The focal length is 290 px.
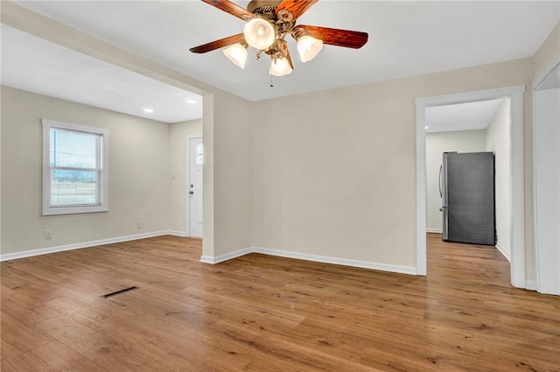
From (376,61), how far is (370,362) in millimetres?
2890

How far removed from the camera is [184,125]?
21.4 feet

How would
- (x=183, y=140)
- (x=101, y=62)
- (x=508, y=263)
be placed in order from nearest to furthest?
(x=101, y=62)
(x=508, y=263)
(x=183, y=140)

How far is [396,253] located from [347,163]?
133cm

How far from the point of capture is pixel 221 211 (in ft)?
13.9

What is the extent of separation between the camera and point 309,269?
150 inches

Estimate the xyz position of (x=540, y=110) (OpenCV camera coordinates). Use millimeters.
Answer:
(2619, -757, 2914)

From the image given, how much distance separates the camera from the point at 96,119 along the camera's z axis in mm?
5328

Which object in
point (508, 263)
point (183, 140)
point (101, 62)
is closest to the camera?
point (101, 62)

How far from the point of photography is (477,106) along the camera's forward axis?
4.79 m

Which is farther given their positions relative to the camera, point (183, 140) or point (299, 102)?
point (183, 140)

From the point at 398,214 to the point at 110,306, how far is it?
3282 millimetres

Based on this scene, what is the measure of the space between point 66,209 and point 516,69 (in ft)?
21.7

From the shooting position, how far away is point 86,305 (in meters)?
2.65

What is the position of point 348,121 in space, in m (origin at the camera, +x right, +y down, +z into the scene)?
(0.95, -0.89, 4.00)

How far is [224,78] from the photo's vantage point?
3766mm

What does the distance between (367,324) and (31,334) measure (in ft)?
8.15

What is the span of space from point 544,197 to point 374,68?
221cm

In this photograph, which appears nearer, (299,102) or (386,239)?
(386,239)

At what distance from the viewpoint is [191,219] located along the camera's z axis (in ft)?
20.8

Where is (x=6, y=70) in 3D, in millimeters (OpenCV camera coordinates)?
(-3448, -1457, 3652)

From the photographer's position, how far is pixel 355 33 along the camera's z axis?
1979 millimetres
